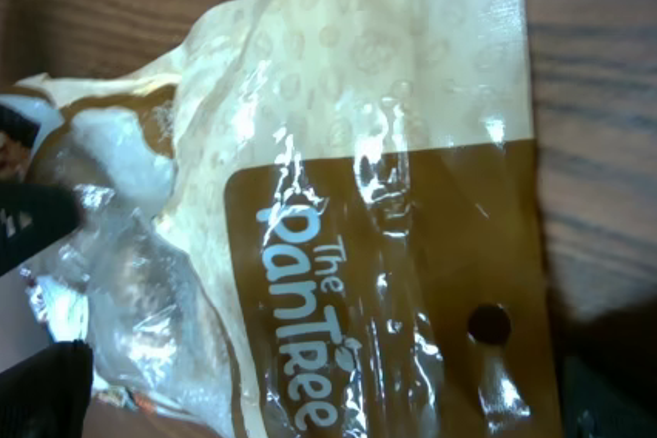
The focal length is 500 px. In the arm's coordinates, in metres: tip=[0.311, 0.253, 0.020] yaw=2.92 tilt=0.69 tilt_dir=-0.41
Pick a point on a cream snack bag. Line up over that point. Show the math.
Cream snack bag: pixel (341, 114)
Spot straight below the gripper: (373, 332)
Error right in the picture ≈ -0.013 m
Error up in the picture ≈ 0.045 m
Picture right, in the arm's axes = (cos(yaw), sin(yaw)) = (cos(2.92), sin(2.92)) = (-0.976, 0.220)
Picture up, in the arm's axes = (-sin(yaw), cos(yaw)) = (-0.220, -0.976)
Move = error right × picture right + error up × picture up = -0.013 × (-0.976, 0.220) + 0.045 × (-0.220, -0.976) = (0.003, -0.047) m
New position = tip + move = (0.311, 0.253) + (0.003, -0.047) = (0.314, 0.206) m
Distance to move = √(0.003² + (-0.047)²) = 0.047 m
Lined up to begin with (within 0.02 m)? 0.047 ≥ 0.02, so no
